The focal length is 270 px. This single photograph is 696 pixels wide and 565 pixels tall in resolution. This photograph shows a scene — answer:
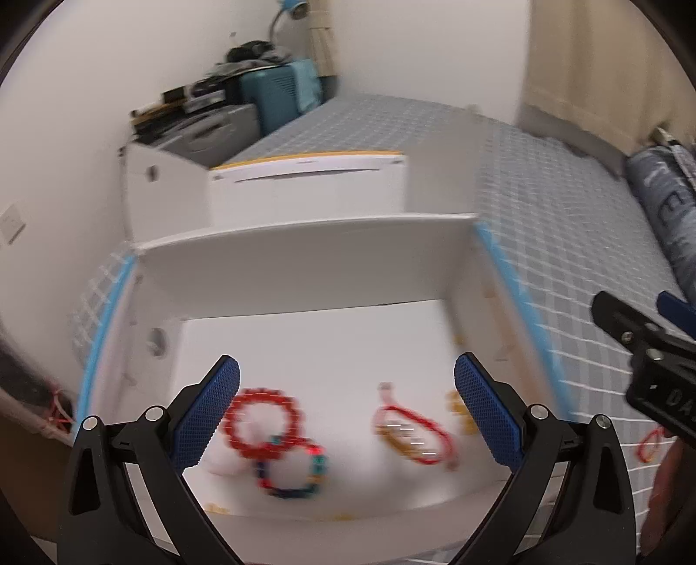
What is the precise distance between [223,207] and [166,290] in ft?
0.711

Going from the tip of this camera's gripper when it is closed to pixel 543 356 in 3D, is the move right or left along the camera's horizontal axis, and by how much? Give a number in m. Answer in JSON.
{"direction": "right", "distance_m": 0.134}

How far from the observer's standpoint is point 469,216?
22.1 cm

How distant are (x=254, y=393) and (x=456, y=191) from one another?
298 millimetres

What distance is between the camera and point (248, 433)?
0.212m

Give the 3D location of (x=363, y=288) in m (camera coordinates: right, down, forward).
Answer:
(0.017, 0.004, 0.279)

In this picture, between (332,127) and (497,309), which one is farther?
(332,127)

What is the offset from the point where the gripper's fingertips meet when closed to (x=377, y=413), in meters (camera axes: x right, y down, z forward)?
(0.029, 0.084, 0.096)

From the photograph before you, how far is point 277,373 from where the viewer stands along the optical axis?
253 mm

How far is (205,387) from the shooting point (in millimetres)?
80

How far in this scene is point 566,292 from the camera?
319 millimetres

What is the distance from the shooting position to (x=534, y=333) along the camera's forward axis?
15.2 centimetres

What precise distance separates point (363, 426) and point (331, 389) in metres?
0.048

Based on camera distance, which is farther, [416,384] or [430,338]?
[430,338]

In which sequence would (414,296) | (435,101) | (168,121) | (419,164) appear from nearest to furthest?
(414,296) < (419,164) < (168,121) < (435,101)

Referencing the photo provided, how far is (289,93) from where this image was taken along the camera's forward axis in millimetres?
827

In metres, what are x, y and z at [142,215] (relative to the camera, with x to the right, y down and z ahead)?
(-0.214, -0.074, 0.214)

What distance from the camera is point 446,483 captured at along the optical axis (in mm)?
179

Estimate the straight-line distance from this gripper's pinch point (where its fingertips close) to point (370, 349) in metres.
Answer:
0.146

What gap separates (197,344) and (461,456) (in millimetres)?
303

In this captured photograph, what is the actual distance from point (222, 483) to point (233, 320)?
0.601ft

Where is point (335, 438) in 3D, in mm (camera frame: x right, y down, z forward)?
(-10, 138, 212)

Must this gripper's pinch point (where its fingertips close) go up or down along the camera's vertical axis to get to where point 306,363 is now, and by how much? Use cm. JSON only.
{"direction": "down", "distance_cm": 4.4}

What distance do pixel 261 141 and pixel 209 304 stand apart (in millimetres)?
688

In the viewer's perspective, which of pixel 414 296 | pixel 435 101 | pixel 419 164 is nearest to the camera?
pixel 414 296

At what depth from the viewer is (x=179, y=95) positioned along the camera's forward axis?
568mm

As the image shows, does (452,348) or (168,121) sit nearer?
(452,348)
